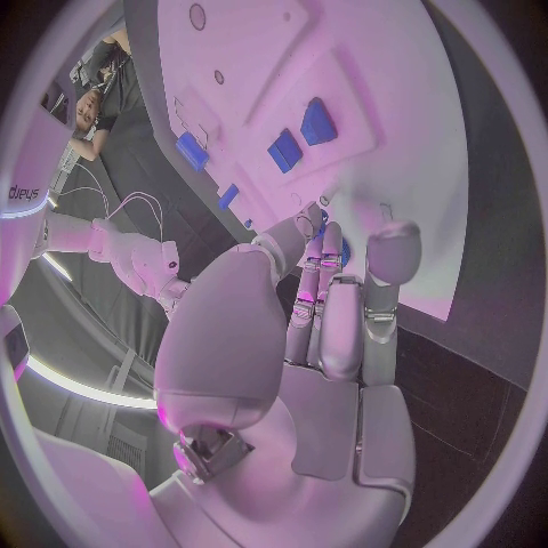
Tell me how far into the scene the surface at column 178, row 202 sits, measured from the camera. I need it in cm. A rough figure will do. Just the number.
108
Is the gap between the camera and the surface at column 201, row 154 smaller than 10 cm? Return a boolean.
false
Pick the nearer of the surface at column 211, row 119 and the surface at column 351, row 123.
surface at column 351, row 123
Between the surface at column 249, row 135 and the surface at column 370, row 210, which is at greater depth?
surface at column 249, row 135
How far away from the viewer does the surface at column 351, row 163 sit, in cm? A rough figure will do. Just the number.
9
